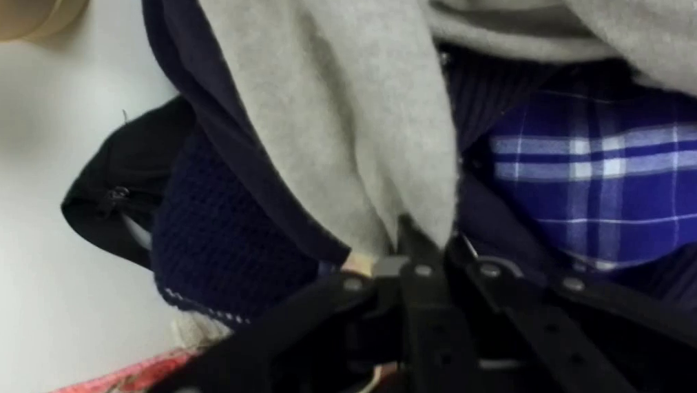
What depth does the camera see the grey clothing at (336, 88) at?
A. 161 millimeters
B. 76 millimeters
A
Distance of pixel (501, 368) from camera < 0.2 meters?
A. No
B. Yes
B
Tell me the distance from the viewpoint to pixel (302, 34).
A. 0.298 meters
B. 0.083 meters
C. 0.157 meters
C
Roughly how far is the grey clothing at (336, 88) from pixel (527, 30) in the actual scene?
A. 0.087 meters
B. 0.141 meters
A
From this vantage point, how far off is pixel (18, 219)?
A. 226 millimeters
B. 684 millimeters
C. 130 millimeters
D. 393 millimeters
D
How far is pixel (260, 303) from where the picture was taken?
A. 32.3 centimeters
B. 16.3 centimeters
A
